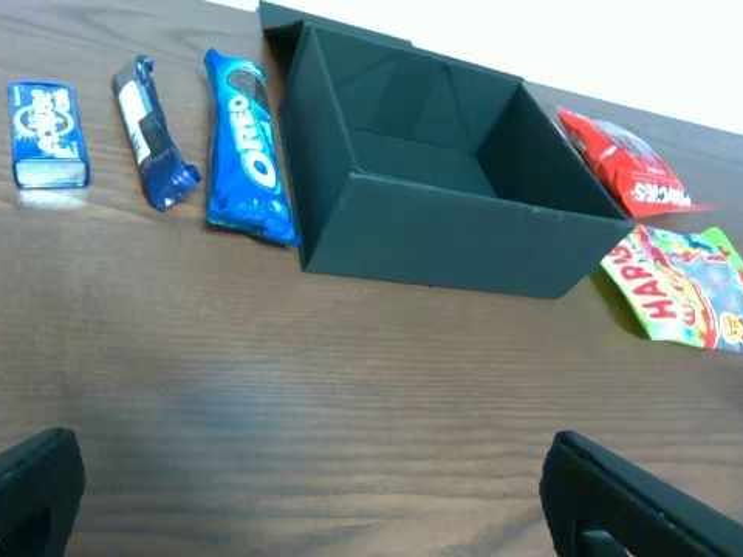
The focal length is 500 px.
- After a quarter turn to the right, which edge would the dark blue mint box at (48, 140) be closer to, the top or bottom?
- top
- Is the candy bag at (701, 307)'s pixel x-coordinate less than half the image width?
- no
